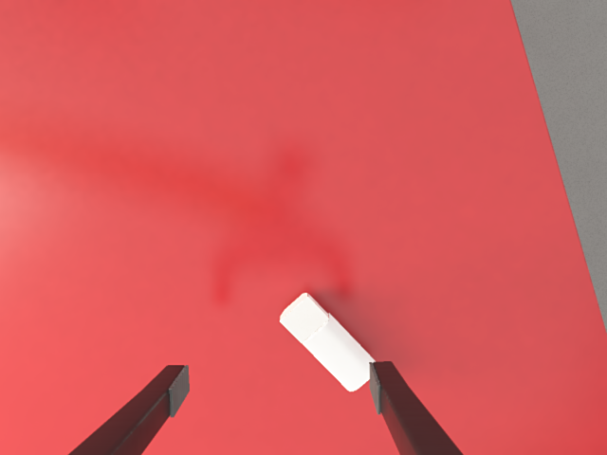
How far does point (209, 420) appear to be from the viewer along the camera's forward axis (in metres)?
0.234

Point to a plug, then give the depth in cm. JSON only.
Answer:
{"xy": [327, 341], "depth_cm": 21.1}

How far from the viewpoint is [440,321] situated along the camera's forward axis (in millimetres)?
228

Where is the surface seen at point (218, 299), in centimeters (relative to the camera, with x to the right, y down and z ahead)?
(-4.8, 4.1, 22.2)

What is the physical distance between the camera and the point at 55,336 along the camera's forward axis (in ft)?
0.732

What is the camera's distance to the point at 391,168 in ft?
0.702

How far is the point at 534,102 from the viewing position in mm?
211

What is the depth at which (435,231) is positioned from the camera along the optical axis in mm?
220

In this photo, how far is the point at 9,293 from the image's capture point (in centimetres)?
21.8

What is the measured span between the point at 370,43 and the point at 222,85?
0.080m

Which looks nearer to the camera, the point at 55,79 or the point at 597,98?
the point at 55,79

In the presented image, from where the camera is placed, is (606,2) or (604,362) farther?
(606,2)

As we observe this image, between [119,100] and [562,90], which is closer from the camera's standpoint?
[119,100]

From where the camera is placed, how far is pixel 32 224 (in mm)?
213

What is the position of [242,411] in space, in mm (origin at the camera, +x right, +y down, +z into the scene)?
(-37, 110, 233)

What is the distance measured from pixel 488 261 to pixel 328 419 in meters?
0.133

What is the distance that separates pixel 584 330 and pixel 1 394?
344 mm

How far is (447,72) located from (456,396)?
187mm
